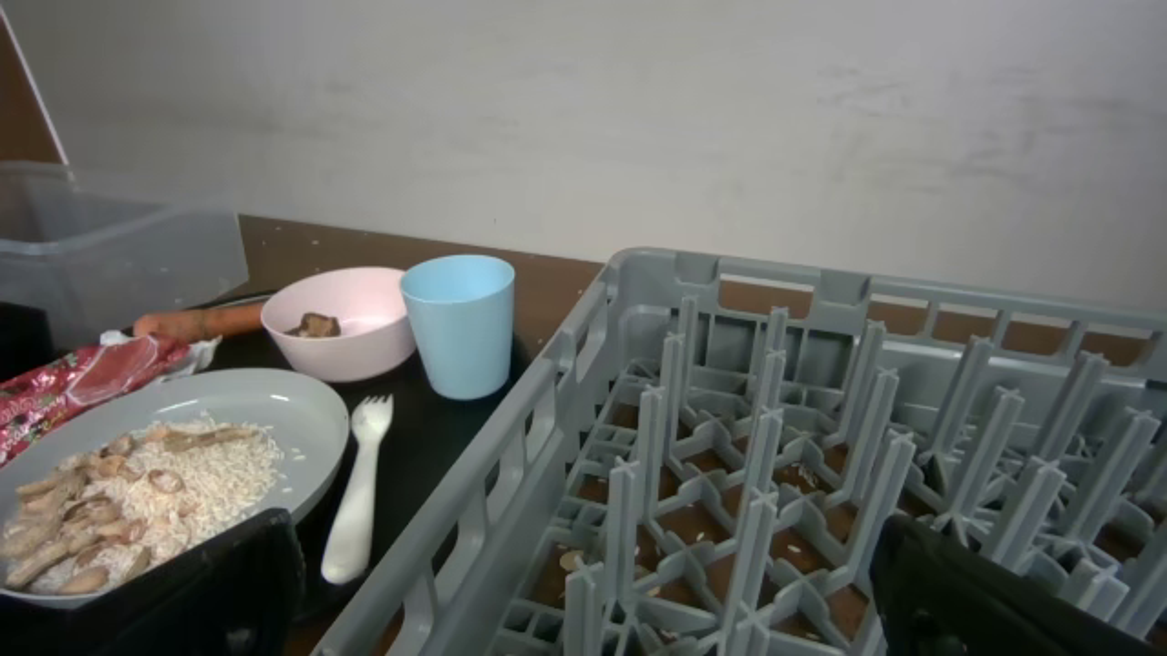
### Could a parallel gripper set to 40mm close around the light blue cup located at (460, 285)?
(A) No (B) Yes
A

